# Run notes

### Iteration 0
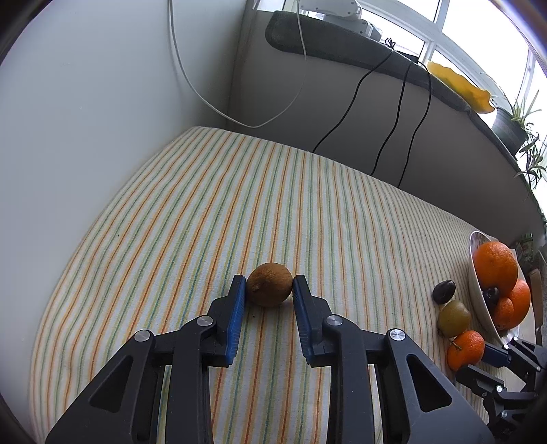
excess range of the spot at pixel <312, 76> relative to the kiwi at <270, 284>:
17.8 cm.
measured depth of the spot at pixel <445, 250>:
19.3 cm.
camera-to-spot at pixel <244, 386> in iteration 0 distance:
8.7 cm.

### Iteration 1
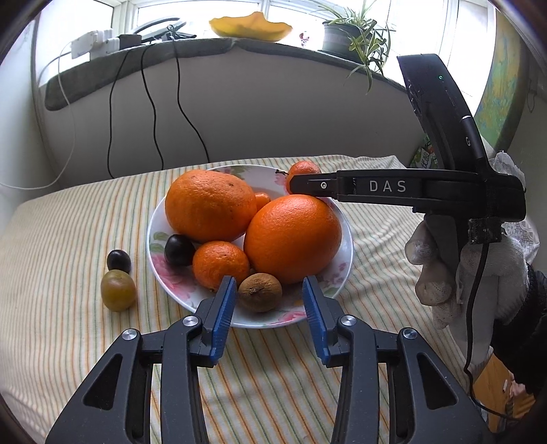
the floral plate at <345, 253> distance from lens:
16.9 cm.
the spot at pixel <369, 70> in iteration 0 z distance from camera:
25.6 cm.
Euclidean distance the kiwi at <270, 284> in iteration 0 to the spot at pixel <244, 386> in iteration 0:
6.0 cm.

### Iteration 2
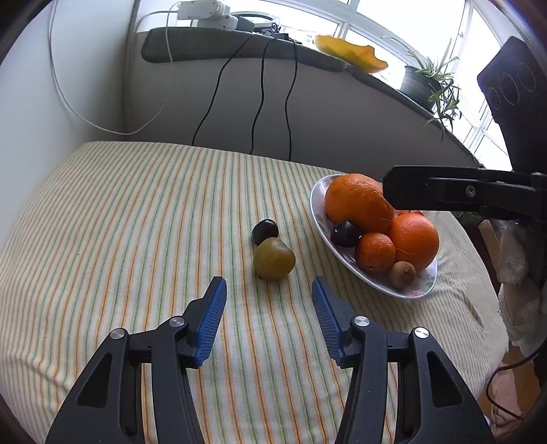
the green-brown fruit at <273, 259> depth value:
15.4 cm.
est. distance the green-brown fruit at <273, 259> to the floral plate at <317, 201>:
8.8 cm.

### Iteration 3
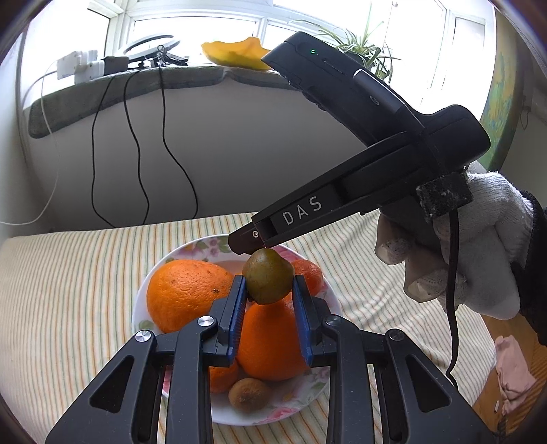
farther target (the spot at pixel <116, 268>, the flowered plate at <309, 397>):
The spot at pixel <116, 268>.
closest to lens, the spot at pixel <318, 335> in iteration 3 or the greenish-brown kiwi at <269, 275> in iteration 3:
The spot at pixel <318, 335> in iteration 3.
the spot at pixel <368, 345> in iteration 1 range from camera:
6.1 cm.

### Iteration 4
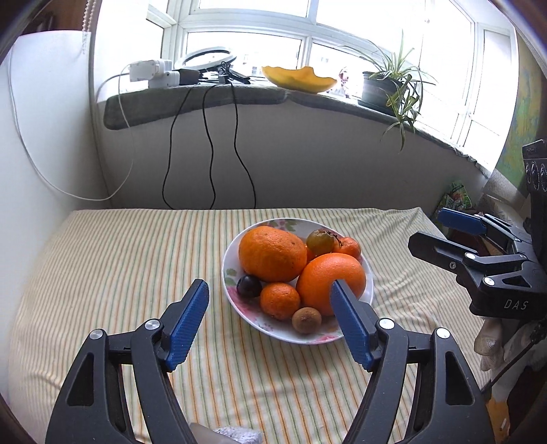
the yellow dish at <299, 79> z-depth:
36.9 cm.
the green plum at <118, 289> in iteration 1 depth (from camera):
12.3 cm.

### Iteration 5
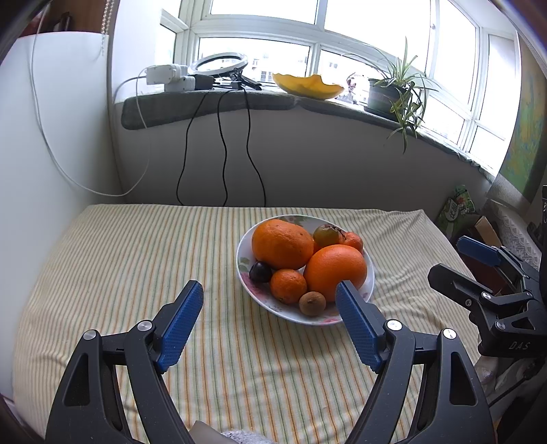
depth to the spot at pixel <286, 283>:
20.5 cm.
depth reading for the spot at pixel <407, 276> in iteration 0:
15.5 cm.
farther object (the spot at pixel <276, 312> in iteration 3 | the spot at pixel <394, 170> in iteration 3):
The spot at pixel <276, 312> in iteration 3.
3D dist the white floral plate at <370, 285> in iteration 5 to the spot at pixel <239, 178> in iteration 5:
39.5 cm.
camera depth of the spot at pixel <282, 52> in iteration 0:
27.0 cm.
